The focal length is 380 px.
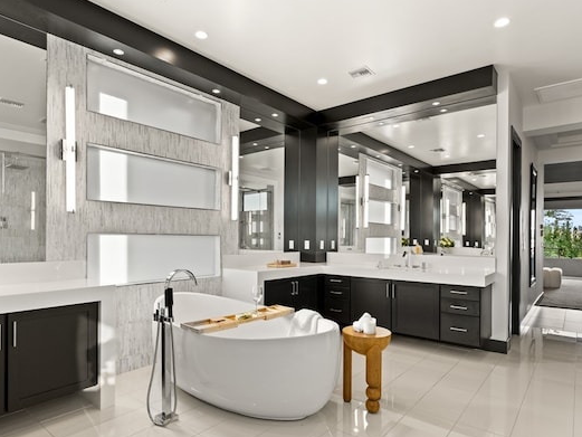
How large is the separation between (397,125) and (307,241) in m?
2.01

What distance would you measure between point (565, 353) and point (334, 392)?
9.53ft

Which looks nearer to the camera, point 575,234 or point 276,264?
point 276,264

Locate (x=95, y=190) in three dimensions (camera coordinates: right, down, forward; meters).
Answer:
(-1.73, -0.25, 3.34)

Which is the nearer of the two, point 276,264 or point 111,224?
point 111,224

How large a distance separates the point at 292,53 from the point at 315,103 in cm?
149

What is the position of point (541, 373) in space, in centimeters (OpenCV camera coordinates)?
(231, 143, 360)

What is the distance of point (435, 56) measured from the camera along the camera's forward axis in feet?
12.7

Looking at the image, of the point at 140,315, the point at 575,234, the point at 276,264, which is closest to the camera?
the point at 140,315

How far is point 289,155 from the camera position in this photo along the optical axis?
5.67m

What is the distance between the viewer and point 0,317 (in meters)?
2.27

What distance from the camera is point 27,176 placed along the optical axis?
2.93 metres

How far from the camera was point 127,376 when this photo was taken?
336 centimetres

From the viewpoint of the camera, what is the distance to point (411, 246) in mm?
5186

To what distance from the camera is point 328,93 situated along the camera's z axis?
16.1ft

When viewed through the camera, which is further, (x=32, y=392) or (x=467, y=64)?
(x=467, y=64)

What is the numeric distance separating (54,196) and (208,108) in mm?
1952

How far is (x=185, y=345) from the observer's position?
279 centimetres

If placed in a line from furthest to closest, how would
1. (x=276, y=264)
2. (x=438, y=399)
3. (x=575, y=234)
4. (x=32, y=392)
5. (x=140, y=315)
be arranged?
(x=575, y=234)
(x=276, y=264)
(x=140, y=315)
(x=438, y=399)
(x=32, y=392)

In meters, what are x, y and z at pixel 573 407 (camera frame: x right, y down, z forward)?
(2.09, 1.40, 2.90)

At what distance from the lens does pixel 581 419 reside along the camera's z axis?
2.71m

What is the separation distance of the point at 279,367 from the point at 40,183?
234 cm

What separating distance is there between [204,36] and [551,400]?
4.18 meters
